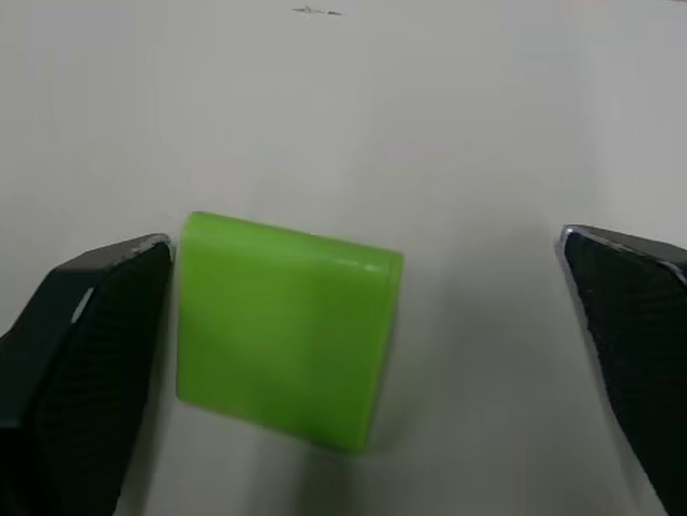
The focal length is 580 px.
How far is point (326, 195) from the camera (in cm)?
10.8
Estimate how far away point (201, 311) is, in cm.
7.9
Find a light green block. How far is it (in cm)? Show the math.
Position in the image: (286, 326)
Opposite edges: (177, 312), (386, 355)
Size in pixels = √((386 - 177)² + (355 - 312)²) = 213 px
Actual size ≈ 3.0 cm
Distance from the camera = focal length · actual size / size in pixels = 580 · 3.0 / 213 = 8.2 cm
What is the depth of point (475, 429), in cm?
8.6
